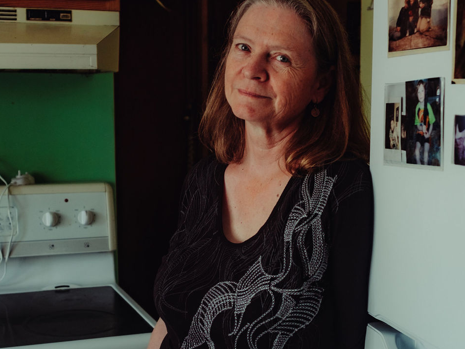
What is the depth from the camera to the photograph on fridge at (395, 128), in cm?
85.1
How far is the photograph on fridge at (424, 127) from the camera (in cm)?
78.7
